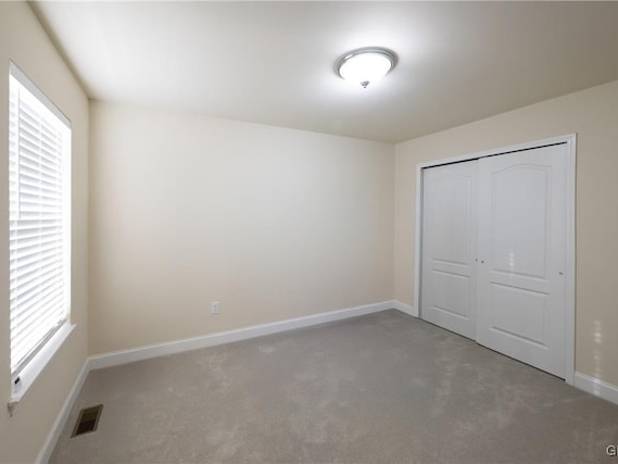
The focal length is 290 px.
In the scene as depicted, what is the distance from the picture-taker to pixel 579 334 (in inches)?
99.8

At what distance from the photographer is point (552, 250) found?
8.90 ft

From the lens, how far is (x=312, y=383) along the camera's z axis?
8.10 feet

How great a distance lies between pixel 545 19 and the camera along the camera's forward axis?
1602 millimetres

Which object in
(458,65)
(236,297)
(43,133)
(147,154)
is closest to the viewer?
(43,133)

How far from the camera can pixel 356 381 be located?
2.51 m

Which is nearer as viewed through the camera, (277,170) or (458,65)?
(458,65)

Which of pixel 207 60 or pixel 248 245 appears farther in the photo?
pixel 248 245

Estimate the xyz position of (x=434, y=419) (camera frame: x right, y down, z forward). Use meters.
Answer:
(0.87, 1.31, 2.06)

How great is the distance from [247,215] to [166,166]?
3.14 ft

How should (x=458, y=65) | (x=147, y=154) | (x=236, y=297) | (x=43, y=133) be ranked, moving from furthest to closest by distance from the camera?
1. (x=236, y=297)
2. (x=147, y=154)
3. (x=458, y=65)
4. (x=43, y=133)

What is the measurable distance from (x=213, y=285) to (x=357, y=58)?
251cm

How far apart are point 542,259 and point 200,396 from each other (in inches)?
127

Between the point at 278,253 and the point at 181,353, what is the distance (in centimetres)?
147

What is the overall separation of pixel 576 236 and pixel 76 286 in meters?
4.12

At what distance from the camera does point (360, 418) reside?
205cm

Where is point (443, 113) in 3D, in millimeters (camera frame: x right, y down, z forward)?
(1364, -1208, 3029)

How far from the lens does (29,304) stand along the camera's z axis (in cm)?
152

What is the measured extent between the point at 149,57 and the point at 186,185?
1.27 meters

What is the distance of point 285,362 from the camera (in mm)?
2799

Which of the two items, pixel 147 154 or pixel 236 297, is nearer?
pixel 147 154

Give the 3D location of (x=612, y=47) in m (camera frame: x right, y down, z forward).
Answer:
(1.86, -1.14, 1.87)

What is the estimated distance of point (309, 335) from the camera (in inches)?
136
